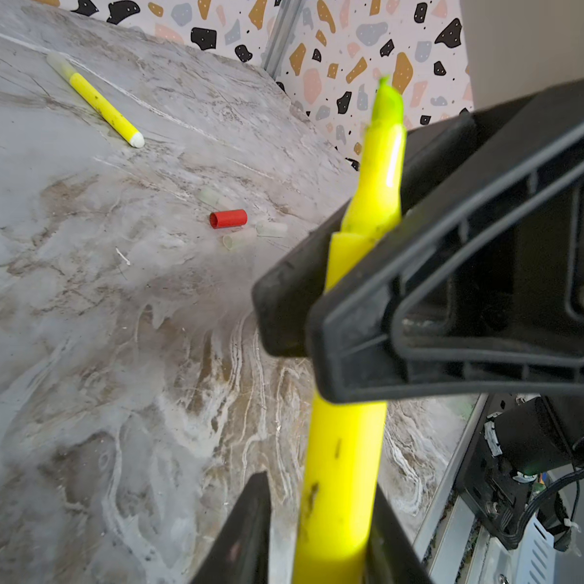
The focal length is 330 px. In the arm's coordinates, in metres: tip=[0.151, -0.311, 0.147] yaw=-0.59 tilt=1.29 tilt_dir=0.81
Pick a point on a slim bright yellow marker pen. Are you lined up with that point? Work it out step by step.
Slim bright yellow marker pen: pixel (344, 444)
Where the gripper would land, going straight down: (313, 497)
Error right in the image ≈ -0.013 m (measured in the arm's xy plane; from this camera angle, the point appears right of the landing spot)
Error up in the image ≈ -0.003 m
Image right, in the arm's axes = (cos(yaw), sin(yaw)) = (cos(-0.59), sin(-0.59)) = (0.831, -0.556)
Image up, in the arm's axes = (-sin(yaw), cos(yaw)) = (0.556, 0.831)
Move = error right × image right + error up × image up = -0.013 × (0.831, -0.556) + (-0.003) × (0.556, 0.831) = (-0.012, 0.005) m
Target = tip + move = (0.151, -0.311) + (-0.012, 0.005) = (0.139, -0.306) m
Length of the move = √((-0.012)² + 0.005²) = 0.013 m
Lined up (within 0.02 m)? 0.013 < 0.02, so yes
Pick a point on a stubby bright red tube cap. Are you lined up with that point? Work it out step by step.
Stubby bright red tube cap: pixel (228, 218)
Where the gripper would land, going straight down: (313, 497)
Error right in the image ≈ -0.035 m
Error up in the image ≈ 0.275 m
Image right, in the arm's axes = (cos(yaw), sin(yaw)) = (cos(-0.59), sin(-0.59)) = (0.831, -0.556)
Image up, in the arm's axes = (-sin(yaw), cos(yaw)) = (0.556, 0.831)
Move = error right × image right + error up × image up = -0.035 × (0.831, -0.556) + 0.275 × (0.556, 0.831) = (0.124, 0.248) m
Target = tip + move = (0.151, -0.311) + (0.124, 0.248) = (0.275, -0.063) m
Length of the move = √(0.124² + 0.248²) = 0.277 m
Lined up (within 0.02 m)? 0.277 ≥ 0.02, so no
